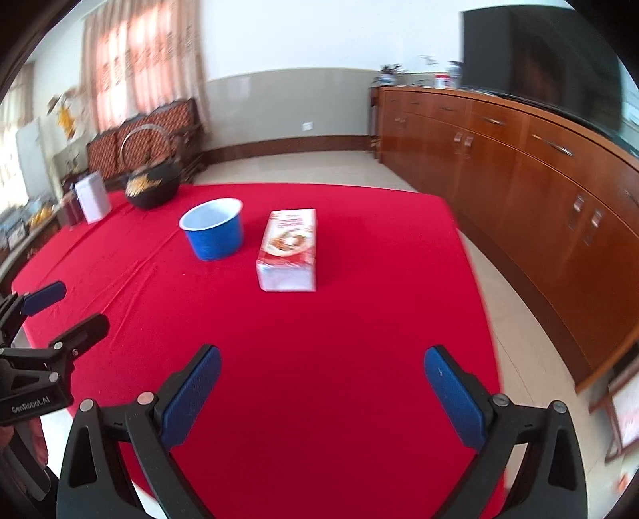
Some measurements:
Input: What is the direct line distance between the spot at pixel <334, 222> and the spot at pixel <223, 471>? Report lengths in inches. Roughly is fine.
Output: I get 12in.
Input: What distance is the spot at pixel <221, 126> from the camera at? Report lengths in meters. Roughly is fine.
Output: It's about 2.08m away.
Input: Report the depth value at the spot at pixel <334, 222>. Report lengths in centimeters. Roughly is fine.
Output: The spot at pixel <334, 222> sits about 34cm away.
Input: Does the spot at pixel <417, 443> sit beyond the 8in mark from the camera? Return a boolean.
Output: false
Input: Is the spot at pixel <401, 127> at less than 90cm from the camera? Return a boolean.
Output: false
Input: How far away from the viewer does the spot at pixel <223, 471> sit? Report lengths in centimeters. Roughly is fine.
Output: Looks like 11cm.
